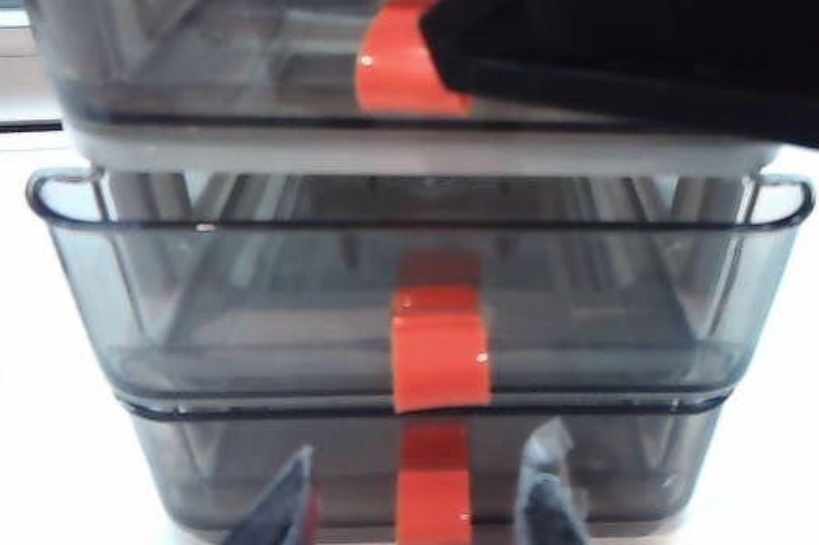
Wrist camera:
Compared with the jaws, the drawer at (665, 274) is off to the right.
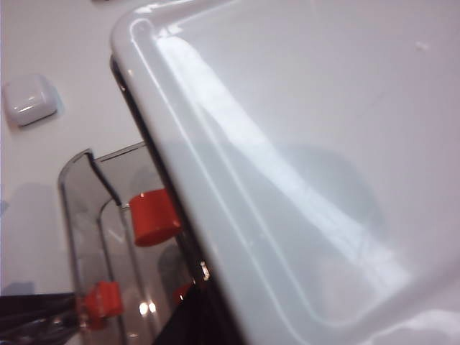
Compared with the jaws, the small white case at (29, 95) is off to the left.
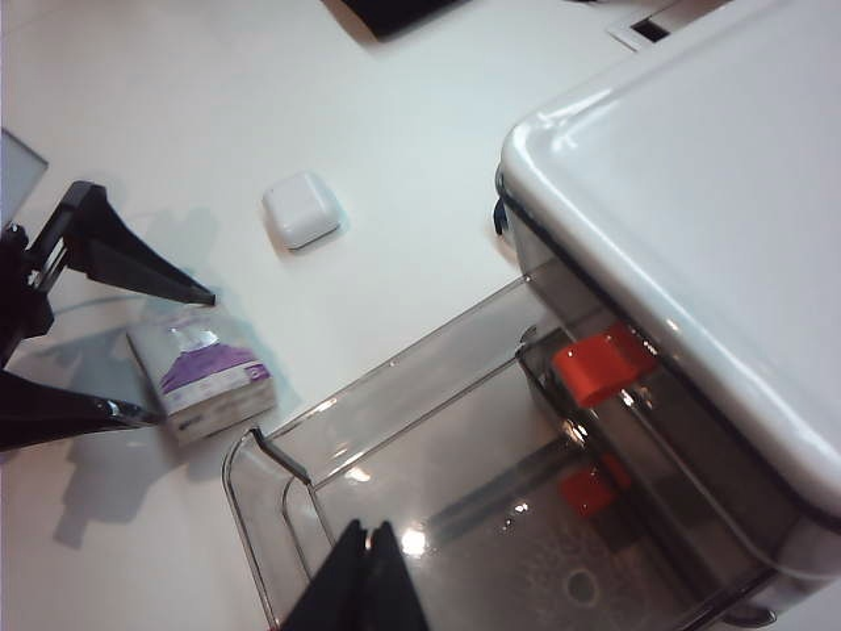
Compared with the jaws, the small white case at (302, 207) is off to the left.
